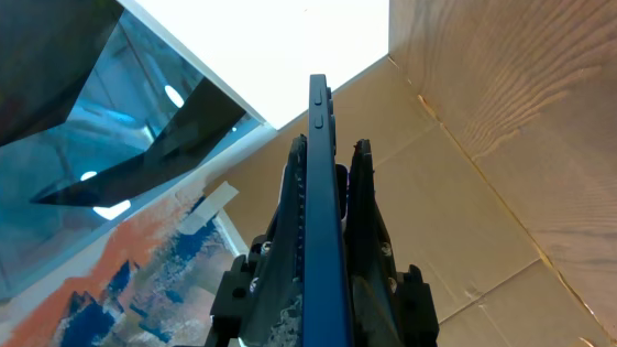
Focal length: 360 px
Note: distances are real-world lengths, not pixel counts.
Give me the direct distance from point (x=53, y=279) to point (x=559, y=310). 1.260 m
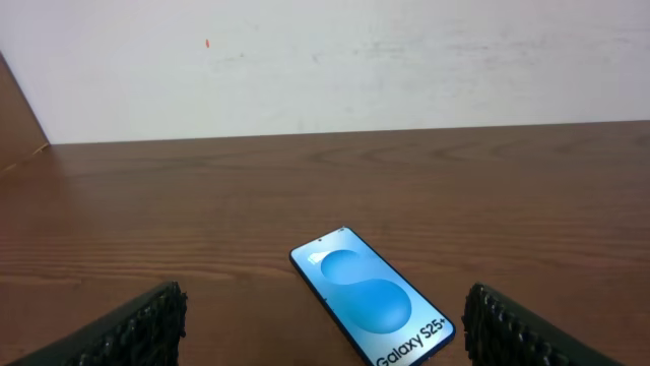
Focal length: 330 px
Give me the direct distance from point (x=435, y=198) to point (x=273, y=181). 0.225 m
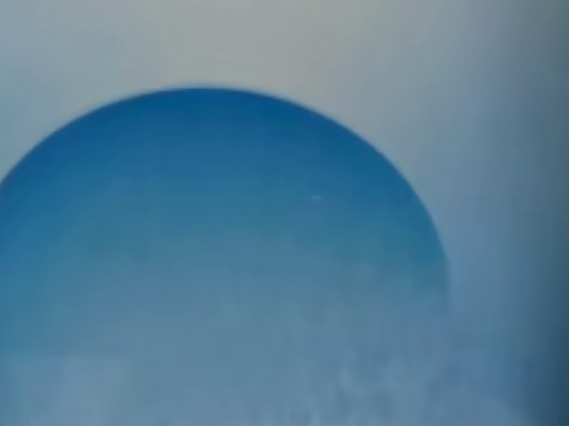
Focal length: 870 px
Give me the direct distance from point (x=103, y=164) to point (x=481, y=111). 0.032 m
